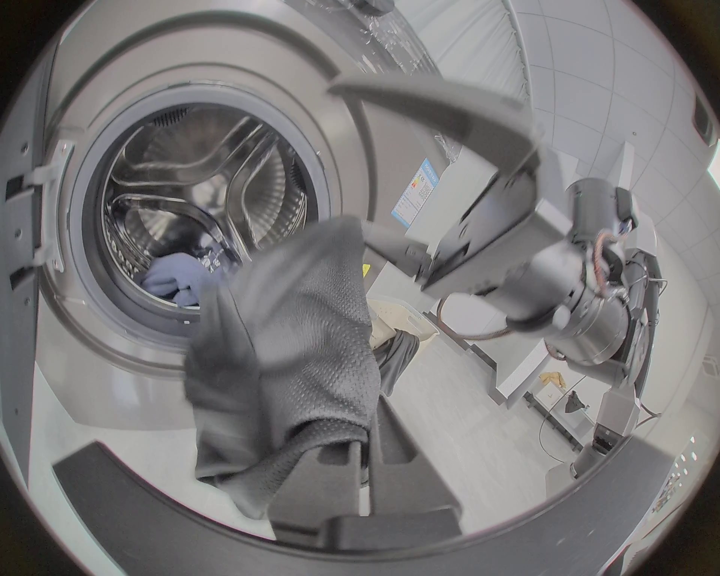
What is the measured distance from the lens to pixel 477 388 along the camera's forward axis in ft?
4.416

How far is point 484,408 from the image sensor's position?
1.111 m

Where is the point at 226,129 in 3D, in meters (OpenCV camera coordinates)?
(-0.282, -0.332, 0.291)

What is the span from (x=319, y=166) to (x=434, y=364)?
58.66 inches

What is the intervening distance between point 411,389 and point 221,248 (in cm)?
103.6

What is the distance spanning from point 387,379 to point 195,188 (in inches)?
27.05

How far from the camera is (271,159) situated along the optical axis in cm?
39.1

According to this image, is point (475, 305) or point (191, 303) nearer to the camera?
point (191, 303)

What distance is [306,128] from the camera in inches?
6.56

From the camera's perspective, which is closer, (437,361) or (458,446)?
(458,446)

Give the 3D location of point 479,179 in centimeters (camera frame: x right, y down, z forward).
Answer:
(98.4, -88.4, 131.8)

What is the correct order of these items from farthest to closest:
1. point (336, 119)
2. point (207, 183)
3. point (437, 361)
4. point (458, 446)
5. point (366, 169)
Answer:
point (437, 361) → point (458, 446) → point (207, 183) → point (366, 169) → point (336, 119)

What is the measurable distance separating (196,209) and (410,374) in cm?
120.5

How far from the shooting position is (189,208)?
32.7cm

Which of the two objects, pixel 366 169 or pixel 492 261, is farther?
pixel 366 169

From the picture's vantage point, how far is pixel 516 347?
1.569 meters

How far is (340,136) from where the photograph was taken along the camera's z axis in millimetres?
190

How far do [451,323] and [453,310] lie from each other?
15.3cm

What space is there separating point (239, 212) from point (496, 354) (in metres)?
2.721

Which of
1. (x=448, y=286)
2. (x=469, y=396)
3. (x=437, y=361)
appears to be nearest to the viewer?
(x=448, y=286)

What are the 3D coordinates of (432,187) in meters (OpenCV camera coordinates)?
(0.132, -0.180, 0.317)

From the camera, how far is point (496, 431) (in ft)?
3.000

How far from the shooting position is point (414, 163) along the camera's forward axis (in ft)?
0.854
